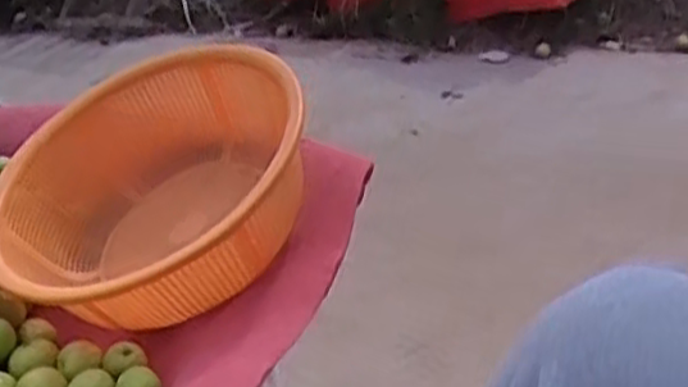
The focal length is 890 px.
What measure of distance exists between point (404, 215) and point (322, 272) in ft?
2.720

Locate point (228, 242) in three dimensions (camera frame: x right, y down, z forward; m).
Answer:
(-0.078, 0.033, 0.597)

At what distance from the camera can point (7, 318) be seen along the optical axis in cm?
62.7

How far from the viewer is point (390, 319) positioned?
3.717 feet

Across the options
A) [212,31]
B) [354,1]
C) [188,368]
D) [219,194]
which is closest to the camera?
[188,368]

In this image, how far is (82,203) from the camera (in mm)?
741

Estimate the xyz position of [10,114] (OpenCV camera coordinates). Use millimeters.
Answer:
(-296, -70, 785)

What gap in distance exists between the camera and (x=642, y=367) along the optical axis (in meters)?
0.453

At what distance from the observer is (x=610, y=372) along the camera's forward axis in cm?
45.7

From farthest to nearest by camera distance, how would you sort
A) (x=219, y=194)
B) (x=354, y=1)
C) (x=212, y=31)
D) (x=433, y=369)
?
1. (x=212, y=31)
2. (x=354, y=1)
3. (x=433, y=369)
4. (x=219, y=194)

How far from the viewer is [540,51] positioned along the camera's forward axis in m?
1.505

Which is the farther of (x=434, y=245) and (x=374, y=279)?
(x=434, y=245)

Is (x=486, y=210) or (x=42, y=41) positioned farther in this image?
(x=42, y=41)

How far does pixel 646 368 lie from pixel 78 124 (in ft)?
1.589

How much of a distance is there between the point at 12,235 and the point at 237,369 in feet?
0.793

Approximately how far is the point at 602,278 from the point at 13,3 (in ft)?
5.858

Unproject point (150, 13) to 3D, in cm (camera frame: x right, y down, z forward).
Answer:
(-42.5, -39.5, 194.3)

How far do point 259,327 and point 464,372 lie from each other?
0.590m

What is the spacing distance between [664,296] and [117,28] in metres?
1.598

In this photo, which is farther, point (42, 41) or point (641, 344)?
point (42, 41)

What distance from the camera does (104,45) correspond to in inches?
73.26

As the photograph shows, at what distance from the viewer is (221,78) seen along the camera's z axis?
701 millimetres

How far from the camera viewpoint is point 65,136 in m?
0.726
